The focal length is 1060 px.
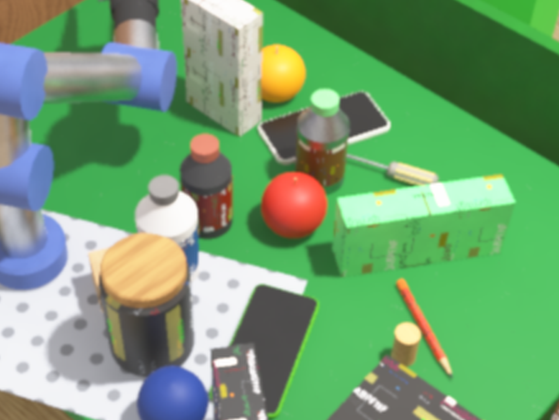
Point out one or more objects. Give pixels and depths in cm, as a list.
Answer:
- box [222, 56]: 122.5 cm
- phone [275, 338]: 109.9 cm

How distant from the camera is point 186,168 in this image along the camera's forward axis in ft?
3.716

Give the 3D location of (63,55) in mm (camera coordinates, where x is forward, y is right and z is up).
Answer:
(1061, -218, 156)

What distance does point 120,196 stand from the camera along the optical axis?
1.233m

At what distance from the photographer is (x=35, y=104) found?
1.005 m

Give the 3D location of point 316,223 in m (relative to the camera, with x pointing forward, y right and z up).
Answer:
(1.166, 0.041, -0.014)

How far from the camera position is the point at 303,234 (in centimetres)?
117.1

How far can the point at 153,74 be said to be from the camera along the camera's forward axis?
1151 mm

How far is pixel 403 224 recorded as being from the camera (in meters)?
1.115

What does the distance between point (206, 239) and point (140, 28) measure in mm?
252

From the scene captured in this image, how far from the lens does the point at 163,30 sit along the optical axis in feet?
4.693

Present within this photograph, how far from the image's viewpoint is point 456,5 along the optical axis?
131.2cm

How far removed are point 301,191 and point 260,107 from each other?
0.615ft
